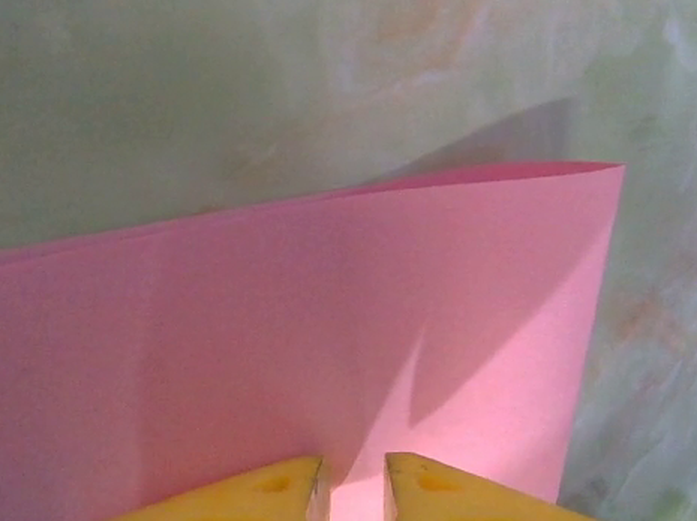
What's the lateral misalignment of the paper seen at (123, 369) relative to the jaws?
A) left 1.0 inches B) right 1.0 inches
A
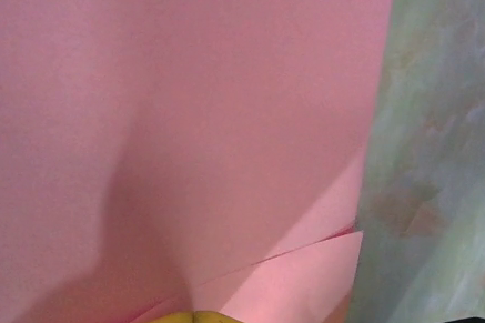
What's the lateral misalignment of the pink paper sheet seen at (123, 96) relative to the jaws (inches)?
left 0.5 inches
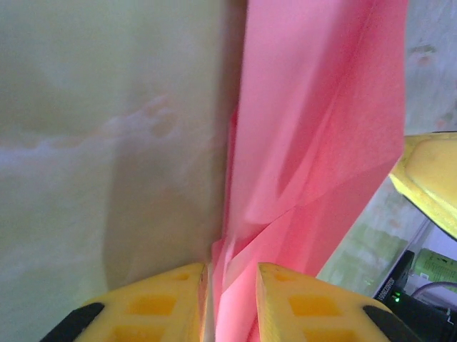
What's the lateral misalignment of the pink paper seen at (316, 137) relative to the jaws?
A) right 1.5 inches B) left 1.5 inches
A
